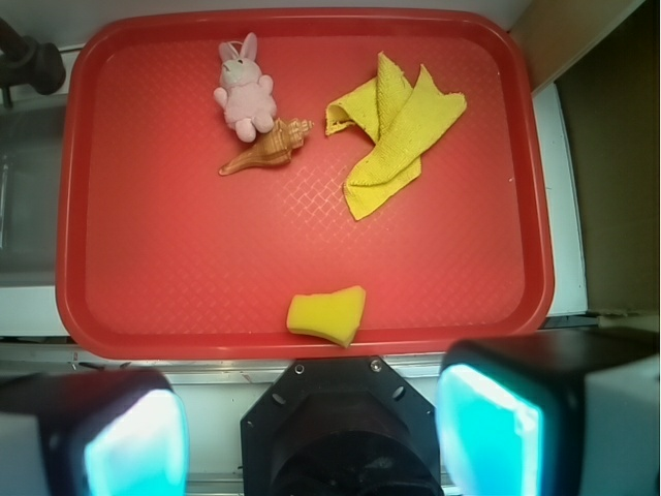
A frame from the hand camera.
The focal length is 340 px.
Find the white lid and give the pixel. There isn't a white lid in this view.
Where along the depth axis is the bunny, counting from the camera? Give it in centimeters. about 26.4 cm
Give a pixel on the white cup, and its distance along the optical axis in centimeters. I'd need a view that shows the white cup, and this one doesn't.
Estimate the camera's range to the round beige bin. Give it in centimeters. I don't see the round beige bin anywhere in the frame.
